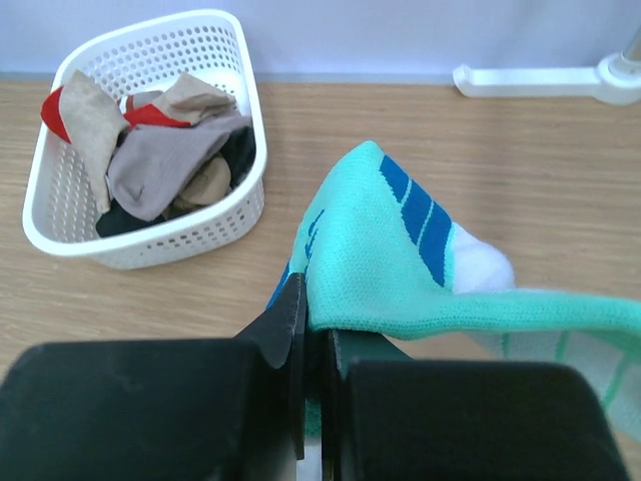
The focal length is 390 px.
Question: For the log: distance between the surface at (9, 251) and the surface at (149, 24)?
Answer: About 33.6 cm.

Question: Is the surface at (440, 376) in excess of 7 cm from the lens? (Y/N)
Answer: N.

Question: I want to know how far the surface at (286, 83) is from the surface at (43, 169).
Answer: About 31.6 cm.

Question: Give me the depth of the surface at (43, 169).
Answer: About 40.1 cm.

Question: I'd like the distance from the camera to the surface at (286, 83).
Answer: About 54.8 cm.

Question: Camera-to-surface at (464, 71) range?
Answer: About 47.5 cm.

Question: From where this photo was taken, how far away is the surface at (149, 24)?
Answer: About 51.6 cm.

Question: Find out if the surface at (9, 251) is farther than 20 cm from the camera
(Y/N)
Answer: Y.

